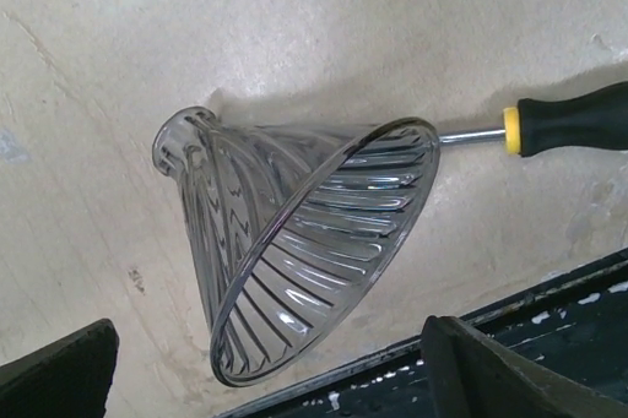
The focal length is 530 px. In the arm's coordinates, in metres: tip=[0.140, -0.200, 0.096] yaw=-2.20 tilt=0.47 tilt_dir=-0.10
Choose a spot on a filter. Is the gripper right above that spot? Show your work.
Filter: at (344, 211)
Spot straight below the gripper: (333, 218)
Gap right in the image: about 0.003 m
Gap up in the image: about 0.004 m
Image right, in the arm's axes = (cos(yaw), sin(yaw)) = (cos(-2.20), sin(-2.20)) = (-0.589, -0.808)
Image up, in the arm's axes = (-sin(yaw), cos(yaw)) = (0.808, -0.589)
Move = gap right * image right + gap up * image up = 0.003 * (-0.589, -0.808) + 0.004 * (0.808, -0.589) = (0.001, -0.005) m
Goal = tip + move = (0.140, -0.200) + (0.001, -0.005) = (0.141, -0.205) m
Distance to move = sqrt(0.001^2 + (-0.005)^2) = 0.005 m
Lined up (within 0.02 m)? 0.005 < 0.02, so yes
